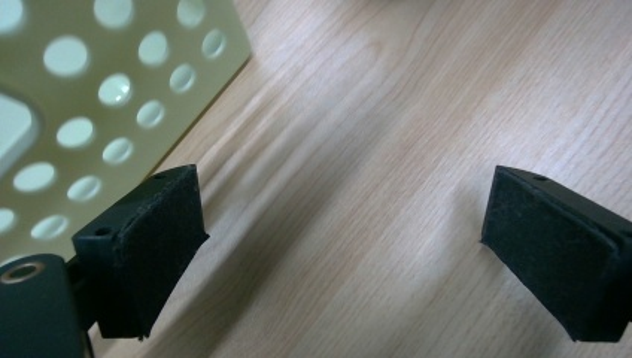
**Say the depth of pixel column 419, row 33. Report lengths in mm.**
Around 121 millimeters.

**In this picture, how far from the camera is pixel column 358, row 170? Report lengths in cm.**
Around 11.2 centimeters.

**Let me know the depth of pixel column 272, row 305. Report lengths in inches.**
Around 4.2 inches.

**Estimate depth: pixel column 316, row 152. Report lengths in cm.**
Around 11.6 centimeters.

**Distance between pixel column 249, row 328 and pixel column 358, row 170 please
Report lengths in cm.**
Around 6.4 centimeters.

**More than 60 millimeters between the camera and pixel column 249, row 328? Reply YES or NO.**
YES.

